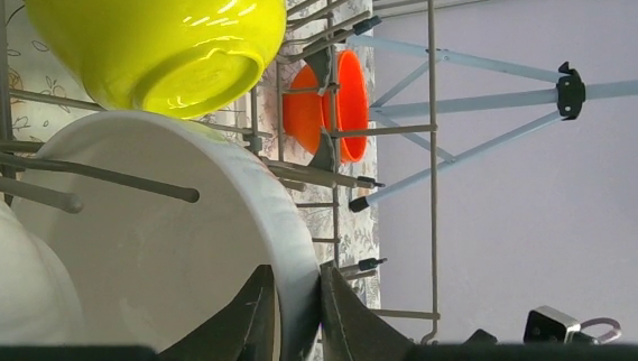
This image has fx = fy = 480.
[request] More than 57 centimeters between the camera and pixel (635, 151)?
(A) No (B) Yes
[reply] (B) Yes
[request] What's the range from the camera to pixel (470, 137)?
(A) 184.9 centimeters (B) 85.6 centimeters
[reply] (B) 85.6 centimeters
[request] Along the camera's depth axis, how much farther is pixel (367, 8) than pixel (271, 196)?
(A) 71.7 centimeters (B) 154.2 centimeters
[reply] (A) 71.7 centimeters
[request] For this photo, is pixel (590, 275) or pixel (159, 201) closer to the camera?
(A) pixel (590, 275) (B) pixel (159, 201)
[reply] (B) pixel (159, 201)
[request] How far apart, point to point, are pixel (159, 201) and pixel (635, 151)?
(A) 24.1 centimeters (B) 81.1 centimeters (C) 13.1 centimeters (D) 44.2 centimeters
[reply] (B) 81.1 centimeters
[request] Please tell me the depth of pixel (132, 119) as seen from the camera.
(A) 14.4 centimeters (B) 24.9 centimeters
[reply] (A) 14.4 centimeters
